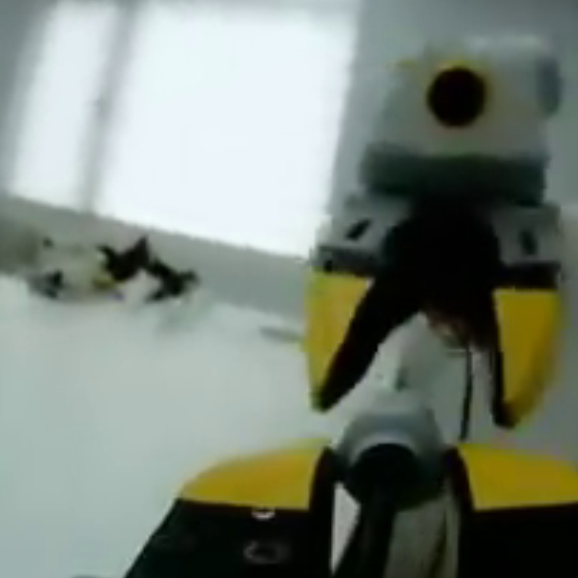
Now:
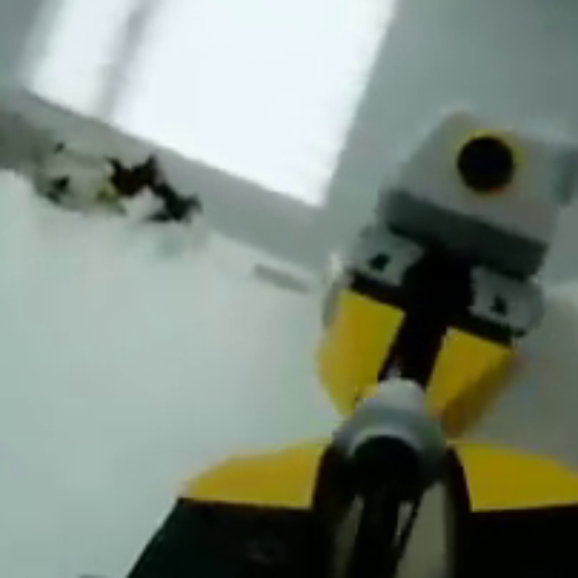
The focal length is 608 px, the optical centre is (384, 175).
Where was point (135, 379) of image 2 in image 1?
[151, 455]
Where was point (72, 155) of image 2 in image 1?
[62, 249]
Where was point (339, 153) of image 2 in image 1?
[324, 203]
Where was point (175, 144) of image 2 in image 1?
[163, 222]
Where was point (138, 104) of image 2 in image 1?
[119, 188]
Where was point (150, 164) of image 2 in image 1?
[142, 247]
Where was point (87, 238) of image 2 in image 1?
[85, 326]
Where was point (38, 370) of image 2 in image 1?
[50, 460]
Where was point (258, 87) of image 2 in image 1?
[234, 151]
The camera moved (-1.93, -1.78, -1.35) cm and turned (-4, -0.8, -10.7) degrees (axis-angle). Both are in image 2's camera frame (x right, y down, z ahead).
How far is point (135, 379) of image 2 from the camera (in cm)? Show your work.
Match in image 1: (151, 455)
Lens distortion: too large to triangulate
Depth ≈ 70.9 cm
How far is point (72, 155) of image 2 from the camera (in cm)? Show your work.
Match in image 1: (62, 249)
Lens distortion: too large to triangulate
Depth ≈ 160.2 cm
